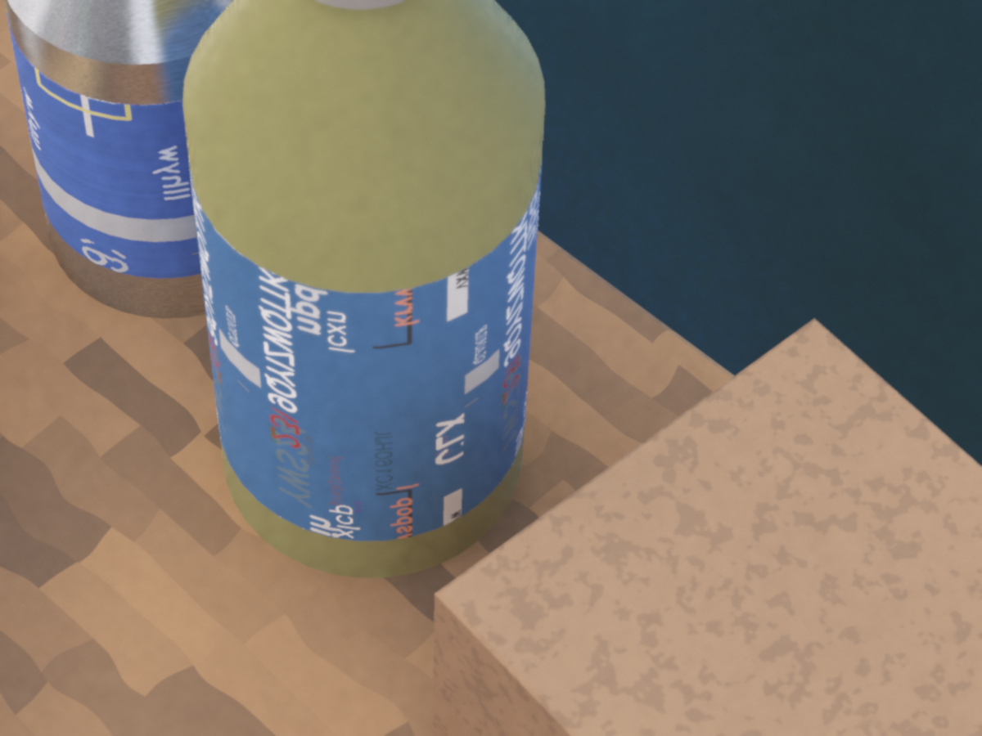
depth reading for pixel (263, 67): 43 cm
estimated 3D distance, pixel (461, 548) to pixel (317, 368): 8 cm
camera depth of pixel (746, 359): 122 cm
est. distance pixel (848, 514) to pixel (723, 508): 2 cm
